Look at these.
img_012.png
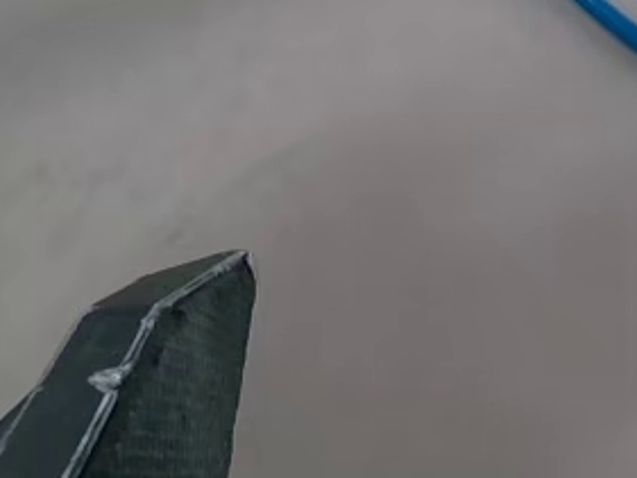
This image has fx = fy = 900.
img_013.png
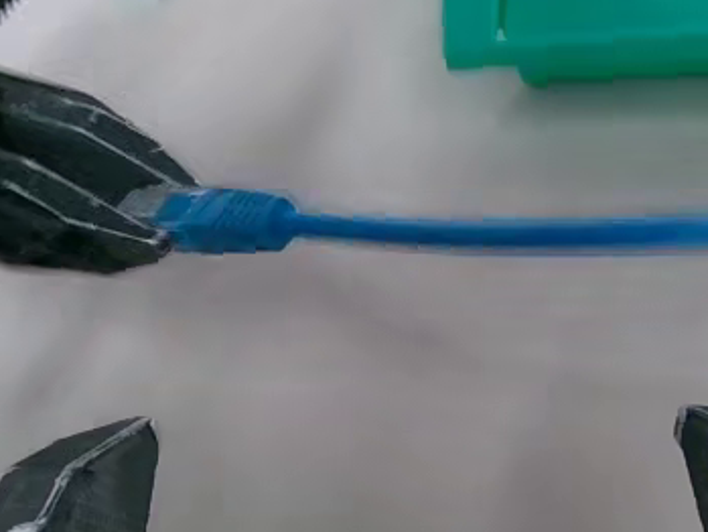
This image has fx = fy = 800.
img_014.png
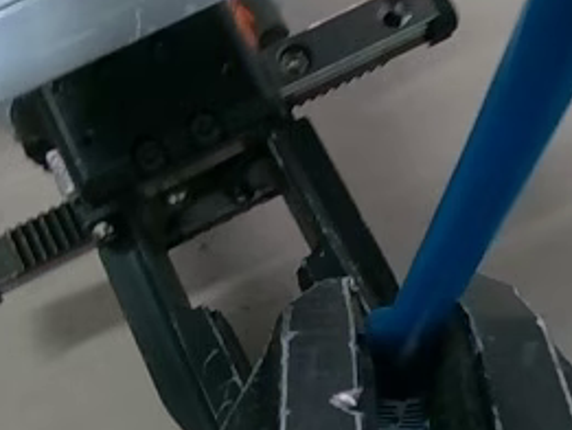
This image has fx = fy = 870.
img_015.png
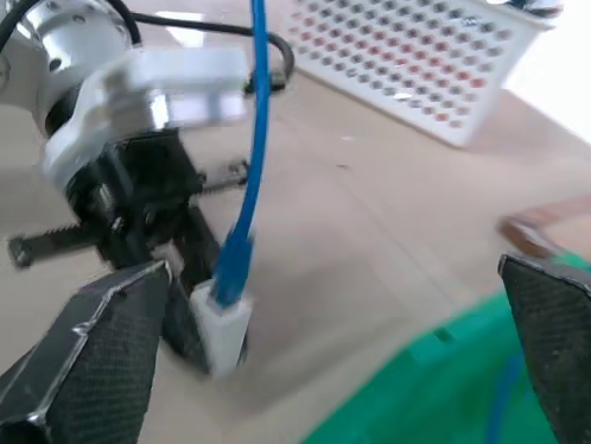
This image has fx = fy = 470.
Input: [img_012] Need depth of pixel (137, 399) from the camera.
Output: 7.3 centimetres
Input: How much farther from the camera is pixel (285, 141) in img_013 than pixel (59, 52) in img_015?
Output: 4.6 centimetres
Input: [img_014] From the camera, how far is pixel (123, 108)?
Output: 14.3 centimetres
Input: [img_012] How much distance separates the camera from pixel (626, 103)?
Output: 17.5 centimetres
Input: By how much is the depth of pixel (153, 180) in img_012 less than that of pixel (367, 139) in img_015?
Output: 26.7 centimetres
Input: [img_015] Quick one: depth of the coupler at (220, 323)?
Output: 18.5 centimetres
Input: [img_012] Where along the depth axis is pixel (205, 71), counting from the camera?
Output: 17.9 centimetres
